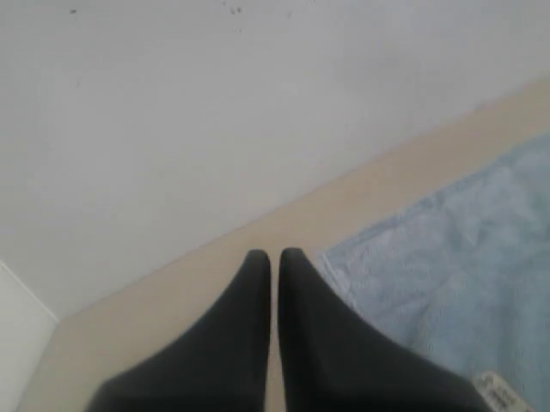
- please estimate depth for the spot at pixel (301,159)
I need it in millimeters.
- approx. 700mm
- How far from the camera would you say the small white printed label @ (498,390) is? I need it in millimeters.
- approx. 310mm
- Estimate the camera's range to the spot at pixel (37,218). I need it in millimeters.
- approx. 680mm
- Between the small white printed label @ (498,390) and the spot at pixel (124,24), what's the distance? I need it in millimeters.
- approx. 590mm
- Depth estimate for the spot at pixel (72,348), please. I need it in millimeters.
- approx. 655mm
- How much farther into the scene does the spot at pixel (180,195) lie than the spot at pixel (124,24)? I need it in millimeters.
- approx. 114mm
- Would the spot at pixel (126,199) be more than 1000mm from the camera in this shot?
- no
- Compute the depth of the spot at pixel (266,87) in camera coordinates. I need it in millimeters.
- approx. 645mm
